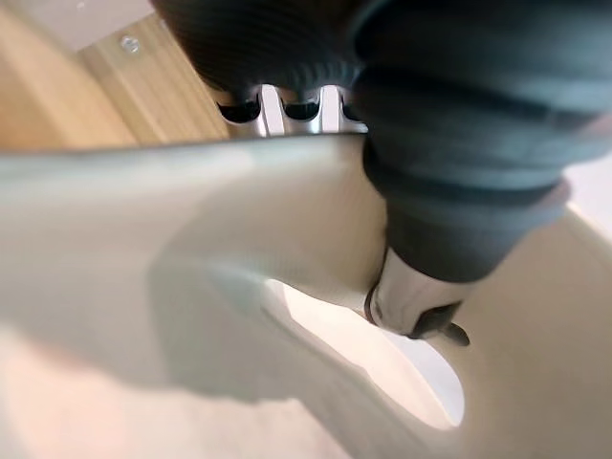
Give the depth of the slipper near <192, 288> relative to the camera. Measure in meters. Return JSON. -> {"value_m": 0.108}
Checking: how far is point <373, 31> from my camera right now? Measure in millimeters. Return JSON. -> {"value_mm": 48}
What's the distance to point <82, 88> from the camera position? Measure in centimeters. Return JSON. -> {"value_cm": 11.4}
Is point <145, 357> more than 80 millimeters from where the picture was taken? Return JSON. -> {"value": true}
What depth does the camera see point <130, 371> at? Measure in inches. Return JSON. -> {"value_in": 5.3}
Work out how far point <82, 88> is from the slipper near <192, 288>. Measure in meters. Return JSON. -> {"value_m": 0.091}
